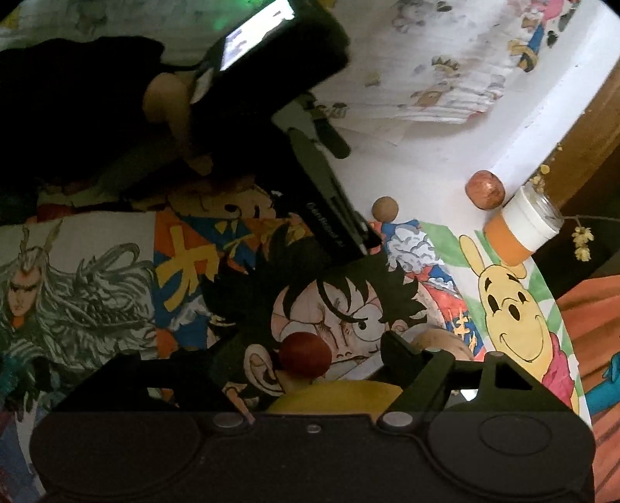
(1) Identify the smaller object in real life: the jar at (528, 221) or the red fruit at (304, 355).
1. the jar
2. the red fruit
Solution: 2
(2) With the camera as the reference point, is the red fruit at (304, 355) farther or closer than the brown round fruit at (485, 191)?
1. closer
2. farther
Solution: 1
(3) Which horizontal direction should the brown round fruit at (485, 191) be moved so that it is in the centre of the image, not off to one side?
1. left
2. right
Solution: 1
